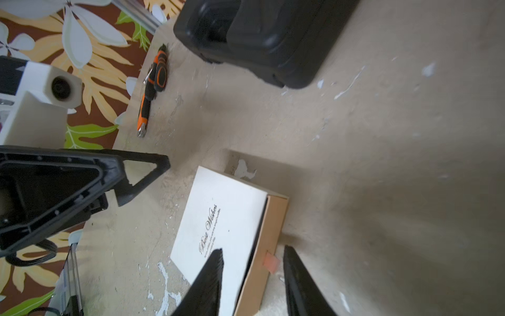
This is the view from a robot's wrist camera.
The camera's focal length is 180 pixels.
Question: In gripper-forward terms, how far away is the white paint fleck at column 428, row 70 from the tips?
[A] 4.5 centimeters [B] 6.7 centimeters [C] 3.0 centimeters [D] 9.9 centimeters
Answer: B

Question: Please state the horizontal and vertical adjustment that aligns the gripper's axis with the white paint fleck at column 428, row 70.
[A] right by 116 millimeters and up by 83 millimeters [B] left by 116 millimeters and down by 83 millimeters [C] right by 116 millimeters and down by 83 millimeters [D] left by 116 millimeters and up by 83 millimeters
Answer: A

